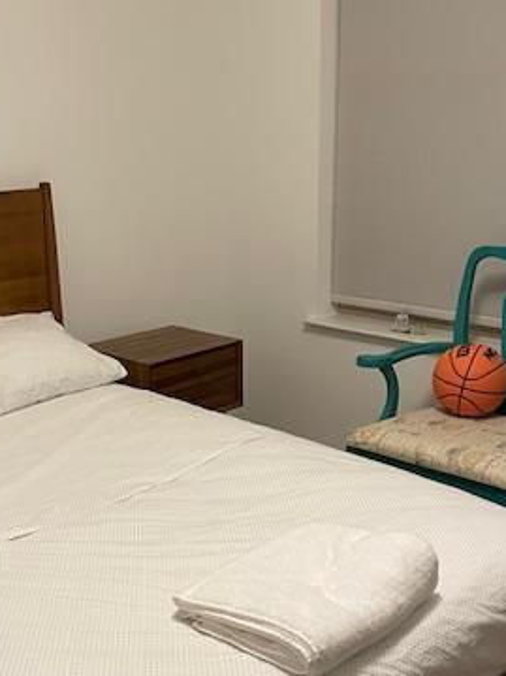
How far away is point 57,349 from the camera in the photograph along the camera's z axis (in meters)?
2.78

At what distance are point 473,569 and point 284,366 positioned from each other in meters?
2.12

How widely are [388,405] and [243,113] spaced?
139 cm

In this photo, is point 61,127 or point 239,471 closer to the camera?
point 239,471

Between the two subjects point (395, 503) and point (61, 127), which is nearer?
point (395, 503)

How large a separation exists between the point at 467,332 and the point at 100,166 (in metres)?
1.43

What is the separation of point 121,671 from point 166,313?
7.88 ft

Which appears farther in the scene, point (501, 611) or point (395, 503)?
point (395, 503)

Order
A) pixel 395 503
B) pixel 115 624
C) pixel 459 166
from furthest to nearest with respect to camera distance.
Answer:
pixel 459 166
pixel 395 503
pixel 115 624

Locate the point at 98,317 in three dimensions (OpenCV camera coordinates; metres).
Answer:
(-0.58, -0.08, 3.44)

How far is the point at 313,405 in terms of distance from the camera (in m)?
3.69

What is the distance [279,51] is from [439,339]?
1.24m

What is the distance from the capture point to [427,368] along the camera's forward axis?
3274 mm

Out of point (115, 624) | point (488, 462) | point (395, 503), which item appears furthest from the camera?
point (488, 462)

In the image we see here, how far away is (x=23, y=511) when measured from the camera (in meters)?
1.97

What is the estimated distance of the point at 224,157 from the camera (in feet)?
12.4

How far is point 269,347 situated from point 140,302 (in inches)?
23.1

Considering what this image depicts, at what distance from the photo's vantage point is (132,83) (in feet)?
11.2

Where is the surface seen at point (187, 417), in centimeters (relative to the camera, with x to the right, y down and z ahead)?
(-19, 22, 256)

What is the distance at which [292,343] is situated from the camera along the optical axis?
146 inches

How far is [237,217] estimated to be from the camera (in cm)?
385

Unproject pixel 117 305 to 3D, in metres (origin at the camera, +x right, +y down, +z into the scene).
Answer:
(-0.52, -0.12, 3.50)

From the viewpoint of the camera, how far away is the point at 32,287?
3095 mm
